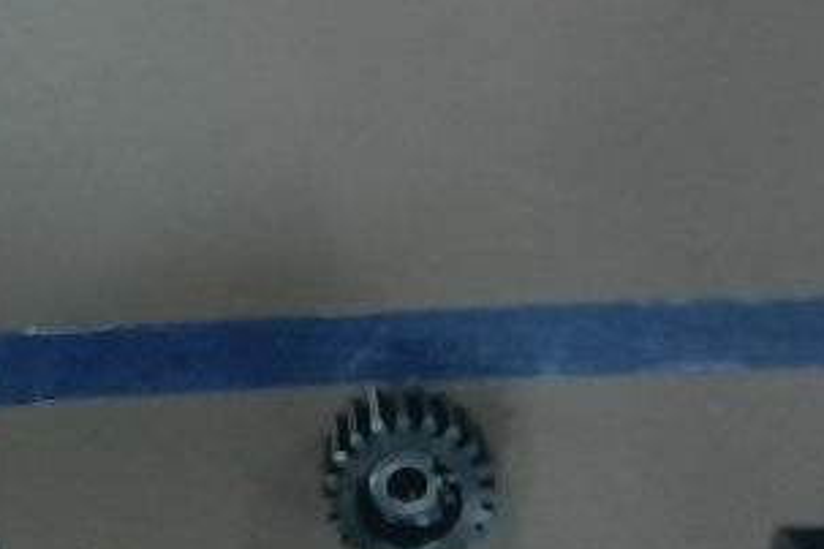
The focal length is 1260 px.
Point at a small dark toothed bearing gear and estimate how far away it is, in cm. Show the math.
Position in the image: (409, 457)
Edges: (324, 478), (493, 478)
Apparent size = 493 - 324 = 169 px
True size ≈ 2.2 cm
Depth = focal length × true size / apparent size = 1260 × 2.2 / 169 = 16.4 cm
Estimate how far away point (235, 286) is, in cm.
16.4
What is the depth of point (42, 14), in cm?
15.8
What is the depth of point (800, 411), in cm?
16.6
